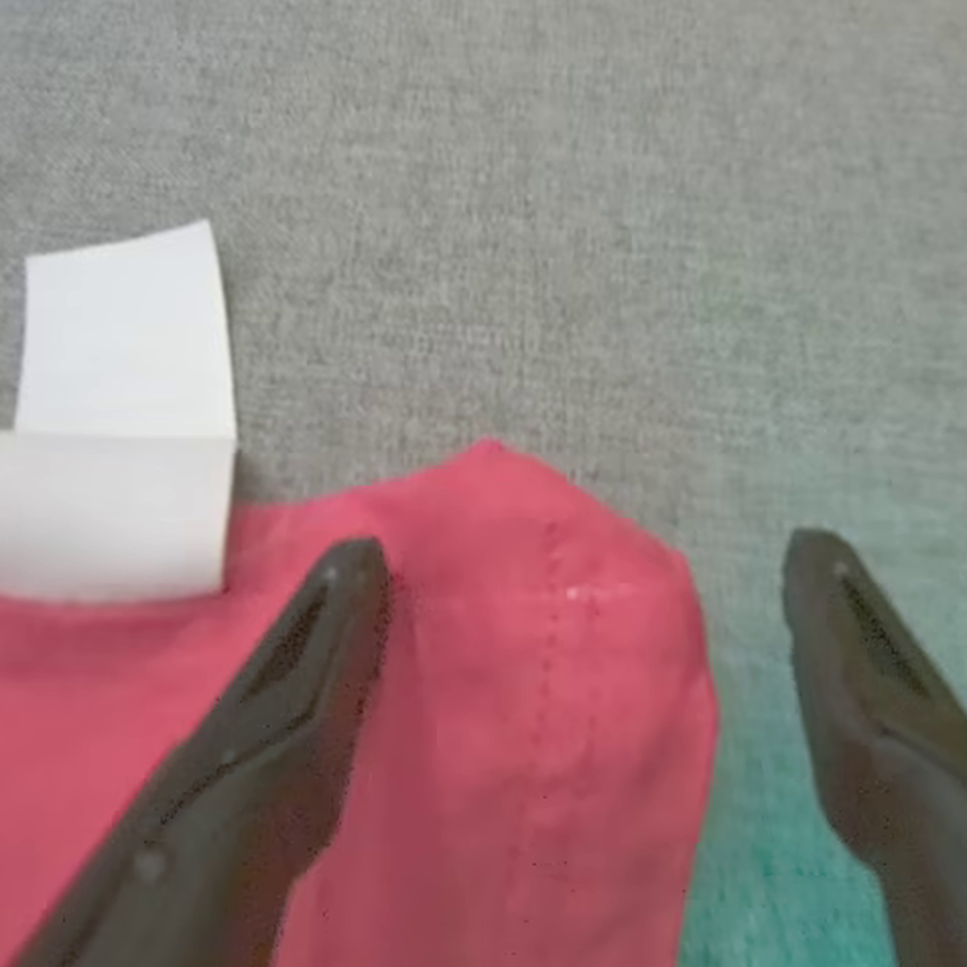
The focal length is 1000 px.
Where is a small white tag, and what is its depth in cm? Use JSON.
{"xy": [92, 519], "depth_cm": 10.7}
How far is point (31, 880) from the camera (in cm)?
9.7
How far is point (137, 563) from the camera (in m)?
0.107
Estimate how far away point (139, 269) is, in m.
0.134
